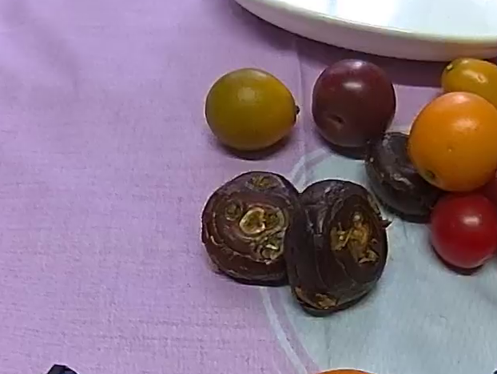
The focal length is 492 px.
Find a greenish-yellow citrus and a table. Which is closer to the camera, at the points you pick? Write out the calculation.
Greenish-yellow citrus: at (250, 110), depth: about 21.2 cm
Table: at (53, 123), depth: about 24.1 cm
Depths: 21.2 < 24.1
Answer: greenish-yellow citrus
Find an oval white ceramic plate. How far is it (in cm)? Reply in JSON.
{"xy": [460, 23], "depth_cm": 31.2}
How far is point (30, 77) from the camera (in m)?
0.27
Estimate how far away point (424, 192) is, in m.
0.20
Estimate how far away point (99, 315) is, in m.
0.18
